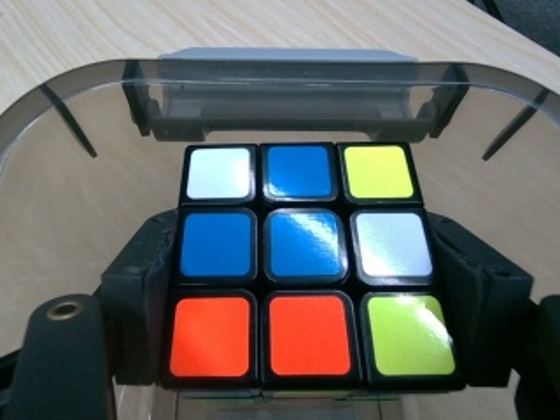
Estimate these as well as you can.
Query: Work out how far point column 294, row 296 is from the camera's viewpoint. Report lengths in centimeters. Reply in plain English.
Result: In camera coordinates, point column 294, row 296 has a depth of 8.0 cm.
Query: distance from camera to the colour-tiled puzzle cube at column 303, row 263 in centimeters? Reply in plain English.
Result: The colour-tiled puzzle cube at column 303, row 263 has a depth from the camera of 8.4 cm.
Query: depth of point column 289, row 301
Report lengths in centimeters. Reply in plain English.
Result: The camera sees point column 289, row 301 at a depth of 7.9 cm.
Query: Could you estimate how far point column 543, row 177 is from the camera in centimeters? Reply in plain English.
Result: The distance between the lens and point column 543, row 177 is 11.0 cm.
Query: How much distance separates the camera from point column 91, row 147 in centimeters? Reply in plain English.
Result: The camera depth at point column 91, row 147 is 11.6 cm.
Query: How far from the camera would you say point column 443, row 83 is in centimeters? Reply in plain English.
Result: Measured from the camera, point column 443, row 83 is 11.0 cm away.
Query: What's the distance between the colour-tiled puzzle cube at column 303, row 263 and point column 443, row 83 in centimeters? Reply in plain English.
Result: The vector from the colour-tiled puzzle cube at column 303, row 263 to point column 443, row 83 has a length of 6.9 cm.
